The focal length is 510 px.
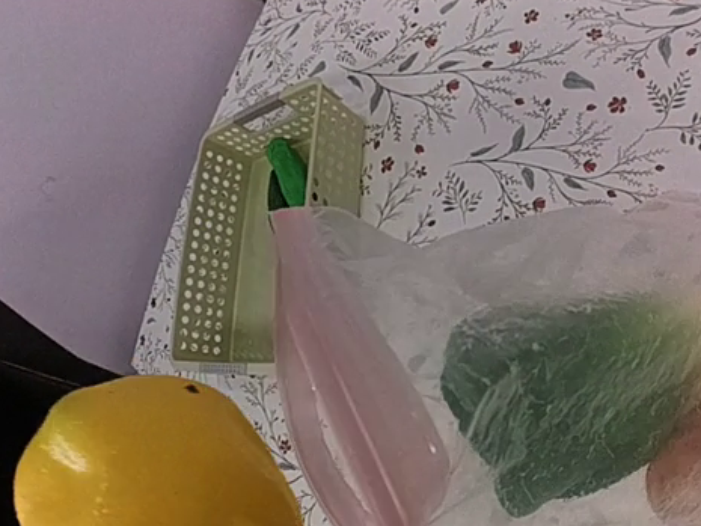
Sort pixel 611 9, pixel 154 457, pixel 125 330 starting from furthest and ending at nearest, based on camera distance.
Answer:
pixel 125 330
pixel 611 9
pixel 154 457

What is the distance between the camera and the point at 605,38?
391 millimetres

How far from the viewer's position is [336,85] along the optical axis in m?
0.604

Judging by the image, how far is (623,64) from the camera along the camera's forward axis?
0.375 m

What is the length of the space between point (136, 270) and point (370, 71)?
50.3cm

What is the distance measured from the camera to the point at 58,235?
0.701 metres

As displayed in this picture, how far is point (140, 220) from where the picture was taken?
31.45 inches

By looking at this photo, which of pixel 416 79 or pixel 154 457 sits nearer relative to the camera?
pixel 154 457

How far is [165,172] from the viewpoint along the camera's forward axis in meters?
0.810

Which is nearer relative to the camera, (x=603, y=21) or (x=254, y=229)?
(x=603, y=21)

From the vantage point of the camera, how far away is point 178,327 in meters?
0.563

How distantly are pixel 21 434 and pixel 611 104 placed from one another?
441 mm

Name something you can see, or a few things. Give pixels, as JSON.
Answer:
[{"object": "pink zipper", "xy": [347, 397]}, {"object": "bag", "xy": [618, 305]}]

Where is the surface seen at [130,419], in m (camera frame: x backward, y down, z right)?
(-0.087, 0.028, -0.041)

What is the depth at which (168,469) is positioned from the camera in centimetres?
8.2

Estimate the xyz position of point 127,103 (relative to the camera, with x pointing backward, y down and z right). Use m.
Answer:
(-0.734, -0.251, -0.353)

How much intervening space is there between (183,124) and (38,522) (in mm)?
816

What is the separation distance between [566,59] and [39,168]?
69.7 centimetres
